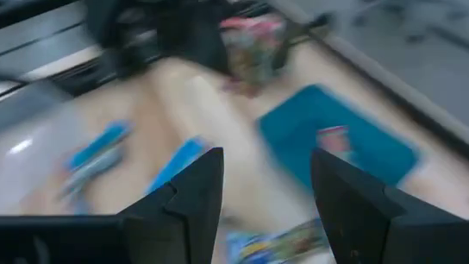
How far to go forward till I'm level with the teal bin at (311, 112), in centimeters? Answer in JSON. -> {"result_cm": 33.2}
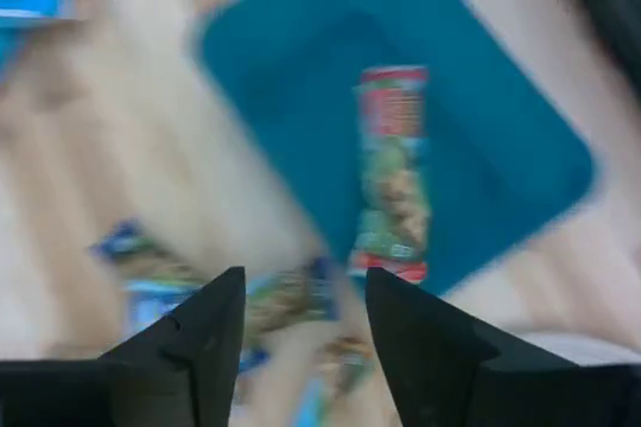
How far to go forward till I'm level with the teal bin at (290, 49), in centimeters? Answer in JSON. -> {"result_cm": 18.1}
